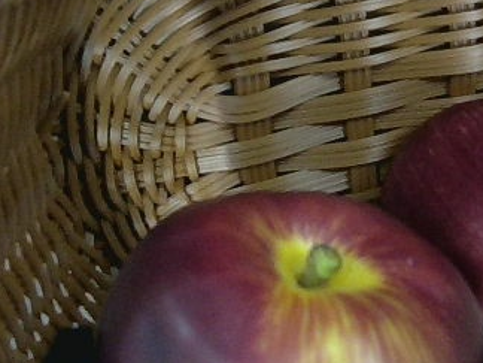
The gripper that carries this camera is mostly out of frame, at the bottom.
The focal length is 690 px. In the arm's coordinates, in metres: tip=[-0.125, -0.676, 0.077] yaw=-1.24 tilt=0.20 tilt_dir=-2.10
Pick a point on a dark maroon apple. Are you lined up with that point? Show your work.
Dark maroon apple: pixel (294, 350)
Spot straight below the gripper: (237, 218)
Error right in the image ≈ -0.006 m, ignoring height (the point only appears right of the landing spot because of the viewpoint)
Error up in the image ≈ 0.026 m, ignoring height (the point only appears below the landing spot because of the viewpoint)
Image right, in the arm's axes = (cos(yaw), sin(yaw)) = (cos(-1.24), sin(-1.24)) = (0.325, -0.946)
Image up, in the arm's axes = (-sin(yaw), cos(yaw)) = (0.946, 0.325)
Move = error right × image right + error up × image up = -0.006 × (0.325, -0.946) + 0.026 × (0.946, 0.325) = (0.023, 0.014) m
Target = tip + move = (-0.125, -0.676) + (0.023, 0.014) = (-0.102, -0.662) m
Distance to move = √(0.023² + 0.014²) = 0.027 m
Lined up (within 0.02 m)? 0.027 ≥ 0.02, so no
